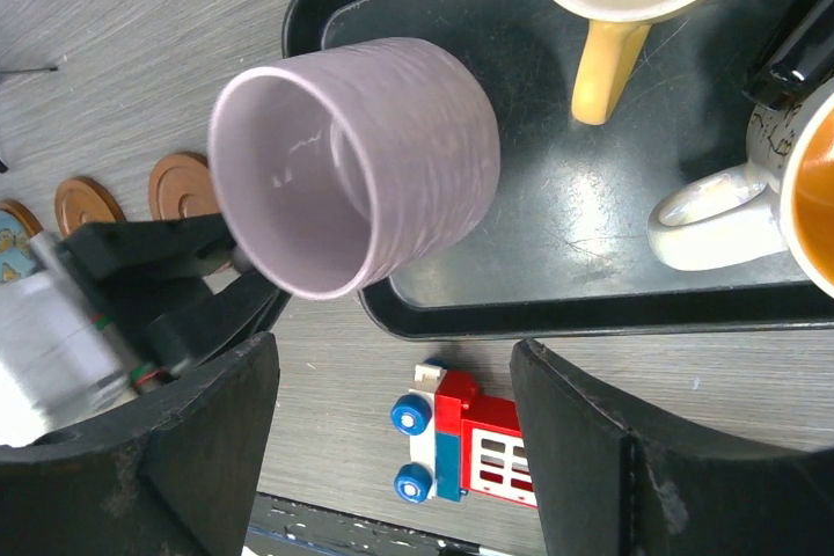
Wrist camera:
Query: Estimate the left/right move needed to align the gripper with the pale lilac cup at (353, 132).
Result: Roughly 0.013 m to the left.
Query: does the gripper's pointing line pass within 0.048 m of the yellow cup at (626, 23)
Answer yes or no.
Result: no
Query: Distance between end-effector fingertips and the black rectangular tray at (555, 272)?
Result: About 0.198 m from the black rectangular tray at (555, 272).
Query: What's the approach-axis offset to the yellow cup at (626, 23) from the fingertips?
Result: Approx. 0.101 m.
